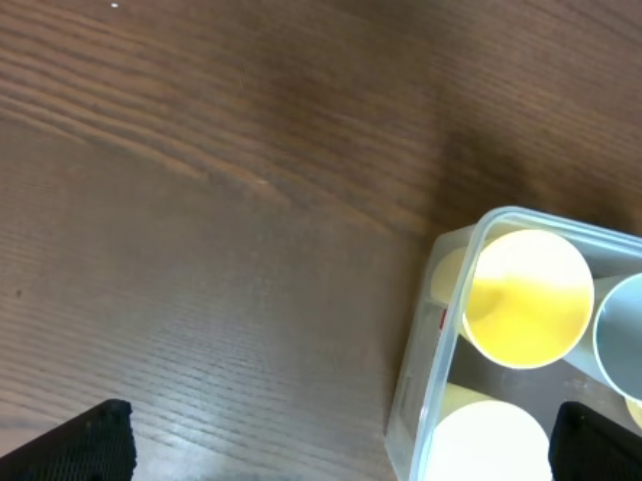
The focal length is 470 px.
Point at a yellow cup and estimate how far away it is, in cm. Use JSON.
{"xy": [529, 301], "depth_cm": 30.5}
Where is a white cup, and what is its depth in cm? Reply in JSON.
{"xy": [488, 468], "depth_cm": 24.7}
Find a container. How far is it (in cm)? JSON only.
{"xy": [443, 360], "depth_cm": 24.1}
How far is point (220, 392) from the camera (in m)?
0.321
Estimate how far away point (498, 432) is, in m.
0.249
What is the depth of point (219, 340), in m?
0.320
